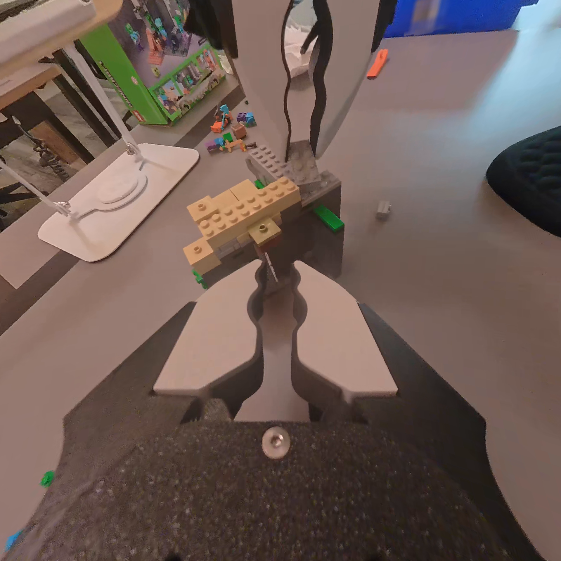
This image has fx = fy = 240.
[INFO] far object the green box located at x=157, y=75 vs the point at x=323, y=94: The green box located at x=157, y=75.
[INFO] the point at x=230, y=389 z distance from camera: 6.6 centimetres.
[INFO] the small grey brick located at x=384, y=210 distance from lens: 23.4 centimetres.
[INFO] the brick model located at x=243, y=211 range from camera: 13.8 centimetres.
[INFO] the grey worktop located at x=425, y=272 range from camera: 20.1 centimetres.
